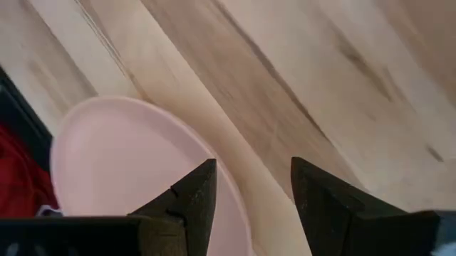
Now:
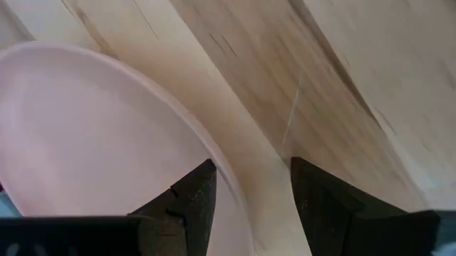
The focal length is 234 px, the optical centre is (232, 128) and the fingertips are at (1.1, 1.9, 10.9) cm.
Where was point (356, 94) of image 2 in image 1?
[316, 127]
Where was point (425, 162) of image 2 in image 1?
[368, 169]
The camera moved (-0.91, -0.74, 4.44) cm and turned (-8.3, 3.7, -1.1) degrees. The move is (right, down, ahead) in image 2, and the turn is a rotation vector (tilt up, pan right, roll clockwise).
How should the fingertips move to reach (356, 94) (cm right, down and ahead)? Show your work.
In image 1: (316, 127)
Lens distortion: small
With the camera's turn undone = (316, 127) rotated by (8.3, -3.7, 1.1) degrees = (300, 95)
Disparity in x = 300 - 356 = -56 px
Pixels from centre = 300 - 232 = 68 px
Depth = (focal length × move right - pixels from centre × move ahead) / disparity = (234 × (-0.91) - 68 × 4.44) / (-56) = (-212.94 - 301.92) / (-56) = -514.86 / (-56) = 9.2 cm
Right of the camera = (x - centre x) × depth / focal length = (356 - 232) × 9.2 / 234 = 4.9 cm
Down from the camera = (y - centre y) × depth / focal length = (94 - 128) × 9.2 / 234 = -1.3 cm
Offset = (right, down, depth) - fingertips = (4.9, -1.3, 9.2) - (1.1, 1.9, 10.9) = (3.8, -3.2, -1.7) cm
If I closed now, would that point be between the fingertips? no
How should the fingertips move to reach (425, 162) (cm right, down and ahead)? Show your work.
In image 1: (368, 169)
Lens distortion: small
With the camera's turn undone = (368, 169) rotated by (8.3, -3.7, 1.1) degrees = (346, 136)
Disparity in x = 346 - 425 = -79 px
Pixels from centre = 346 - 232 = 114 px
Depth = (focal length × move right - pixels from centre × move ahead) / disparity = (234 × (-0.91) - 114 × 4.44) / (-79) = (-212.94 - 506.16) / (-79) = -719.1 / (-79) = 9.1 cm
Right of the camera = (x - centre x) × depth / focal length = (425 - 232) × 9.1 / 234 = 7.5 cm
Down from the camera = (y - centre y) × depth / focal length = (162 - 128) × 9.1 / 234 = 1.3 cm
Offset = (right, down, depth) - fingertips = (7.5, 1.3, 9.1) - (1.1, 1.9, 10.9) = (6.4, -0.6, -1.8) cm
If I closed now, would that point be between the fingertips? no
